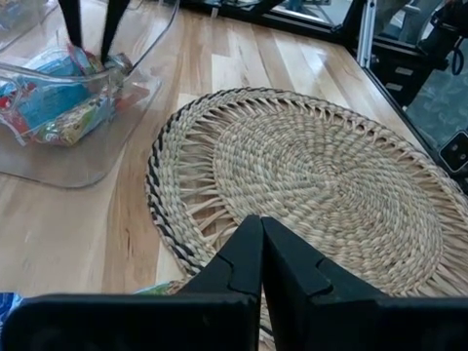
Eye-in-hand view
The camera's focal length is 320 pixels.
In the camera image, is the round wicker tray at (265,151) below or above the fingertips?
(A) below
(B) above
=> (B) above
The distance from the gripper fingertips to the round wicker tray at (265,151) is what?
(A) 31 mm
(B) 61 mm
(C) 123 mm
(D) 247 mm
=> (D) 247 mm
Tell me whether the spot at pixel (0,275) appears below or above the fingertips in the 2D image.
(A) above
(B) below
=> (B) below
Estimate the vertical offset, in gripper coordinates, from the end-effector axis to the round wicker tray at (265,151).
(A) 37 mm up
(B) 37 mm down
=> (B) 37 mm down
